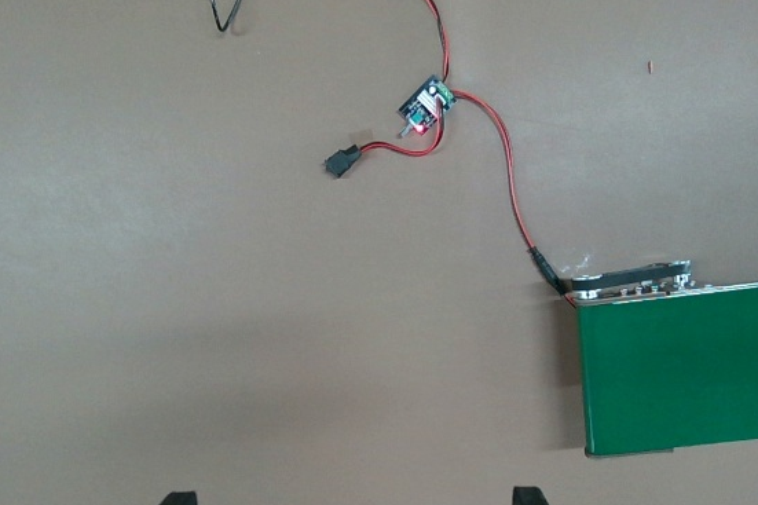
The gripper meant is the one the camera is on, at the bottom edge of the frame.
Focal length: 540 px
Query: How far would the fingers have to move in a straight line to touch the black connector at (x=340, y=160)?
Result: Approximately 0.432 m.
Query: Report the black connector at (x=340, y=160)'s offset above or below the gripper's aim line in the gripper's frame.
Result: Up by 0.171 m.
